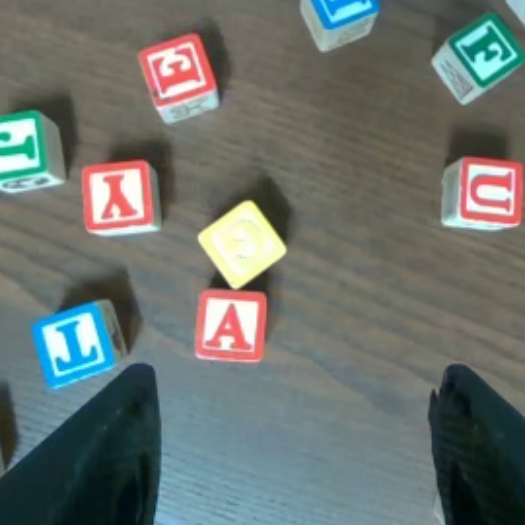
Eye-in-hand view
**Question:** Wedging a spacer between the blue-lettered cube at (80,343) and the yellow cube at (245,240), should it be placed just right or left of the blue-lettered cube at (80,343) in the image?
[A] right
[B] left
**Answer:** [A] right

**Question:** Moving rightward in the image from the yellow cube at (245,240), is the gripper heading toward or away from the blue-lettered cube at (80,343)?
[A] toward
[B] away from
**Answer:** [B] away from

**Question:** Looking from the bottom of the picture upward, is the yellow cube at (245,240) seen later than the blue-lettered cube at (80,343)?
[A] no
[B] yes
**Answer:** [B] yes

